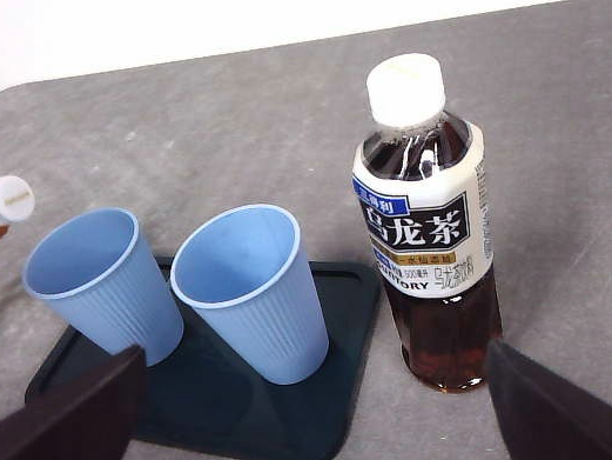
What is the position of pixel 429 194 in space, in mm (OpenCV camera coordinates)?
(52, -15, 221)

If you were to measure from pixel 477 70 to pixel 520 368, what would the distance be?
0.535 meters

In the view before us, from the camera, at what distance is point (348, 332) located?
380 millimetres

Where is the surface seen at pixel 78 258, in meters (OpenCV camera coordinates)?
(-0.169, 0.021, 0.398)

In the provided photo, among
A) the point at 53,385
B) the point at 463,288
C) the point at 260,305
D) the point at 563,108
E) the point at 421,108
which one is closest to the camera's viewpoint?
the point at 421,108

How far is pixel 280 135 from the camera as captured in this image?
23.58 inches

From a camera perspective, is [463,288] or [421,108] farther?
[463,288]

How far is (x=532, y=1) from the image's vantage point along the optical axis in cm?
64.0

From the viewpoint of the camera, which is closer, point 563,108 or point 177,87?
point 563,108

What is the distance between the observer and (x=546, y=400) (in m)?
0.093

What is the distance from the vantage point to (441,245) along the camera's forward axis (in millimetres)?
239

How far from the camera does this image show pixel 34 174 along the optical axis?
27.44 inches

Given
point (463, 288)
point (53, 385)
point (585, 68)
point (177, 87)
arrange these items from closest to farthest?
point (463, 288)
point (53, 385)
point (585, 68)
point (177, 87)

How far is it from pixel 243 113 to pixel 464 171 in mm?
474

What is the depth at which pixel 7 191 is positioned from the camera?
0.378 metres

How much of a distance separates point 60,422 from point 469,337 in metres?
0.245

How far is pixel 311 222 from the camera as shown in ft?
1.577

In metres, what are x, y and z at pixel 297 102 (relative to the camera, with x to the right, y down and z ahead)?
(-0.010, -0.153, 0.638)

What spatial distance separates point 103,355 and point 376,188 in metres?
0.307

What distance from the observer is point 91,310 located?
353 millimetres

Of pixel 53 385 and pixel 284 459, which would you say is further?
pixel 53 385

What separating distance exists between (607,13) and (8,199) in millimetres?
616

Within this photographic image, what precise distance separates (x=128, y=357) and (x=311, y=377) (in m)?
0.263
